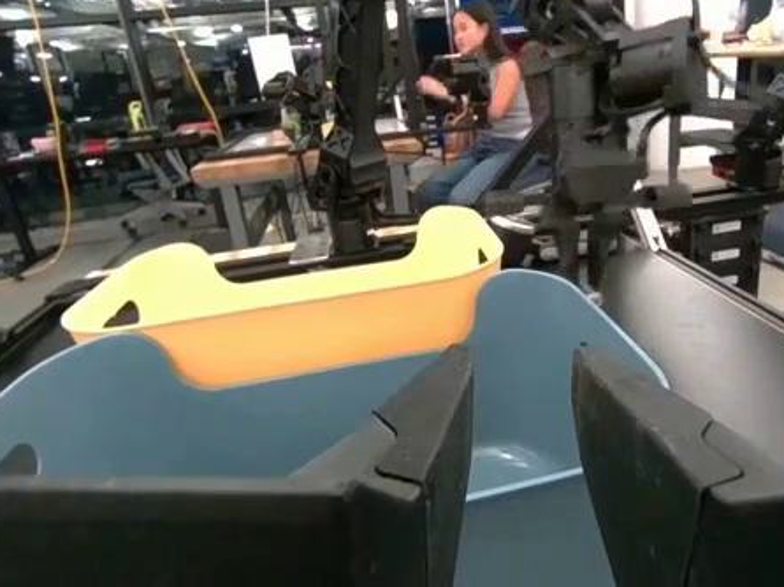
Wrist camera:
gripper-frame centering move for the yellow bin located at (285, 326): 4.8 inches left; 3.4 inches down
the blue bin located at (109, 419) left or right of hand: left
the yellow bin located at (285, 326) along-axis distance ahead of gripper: 8.2 inches
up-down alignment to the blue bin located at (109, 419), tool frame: 4.8 inches down
